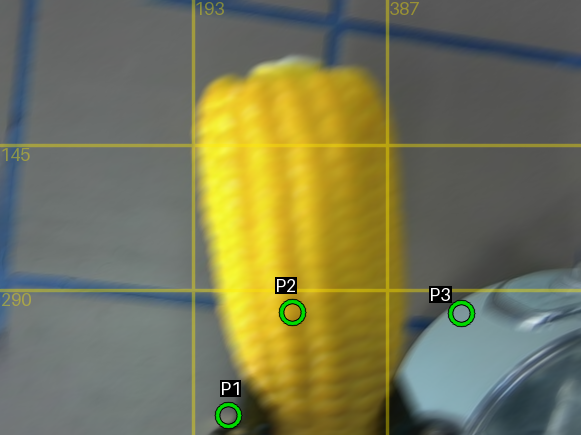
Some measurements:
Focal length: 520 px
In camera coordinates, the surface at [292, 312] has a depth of 4.7 in.
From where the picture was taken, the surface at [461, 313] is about 15.7 in away.
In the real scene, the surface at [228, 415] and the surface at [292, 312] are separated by 14.1 in, point to point.
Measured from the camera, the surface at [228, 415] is 17.4 in away.
